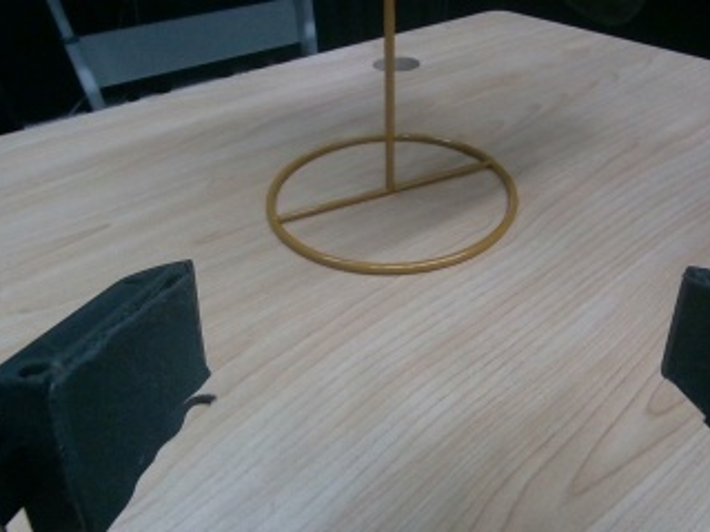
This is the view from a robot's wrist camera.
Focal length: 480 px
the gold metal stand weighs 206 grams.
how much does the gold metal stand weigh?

206 grams

which is deeper the gold stand @ x=393, y=205 or point x=449, y=502
Answer in a sentence.

Between point x=449, y=502 and the gold stand @ x=393, y=205, the one that lies farther from the camera is the gold stand @ x=393, y=205.

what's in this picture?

a gold metal stand with a round base and a thin upright rod sits on a light wooden table, with two dark gripper fingers in the foreground.

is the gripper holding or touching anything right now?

no, the gripper is open and there's nothing between its fingers.

Measure the gold stand @ x=393, y=205 to point x=688, y=333, straight line. Answer in a sentence.

Taking depth into account, the gold stand @ x=393, y=205 and point x=688, y=333 are 231 millimeters apart.

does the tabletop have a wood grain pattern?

yes, the tabletop has a light wood grain pattern.

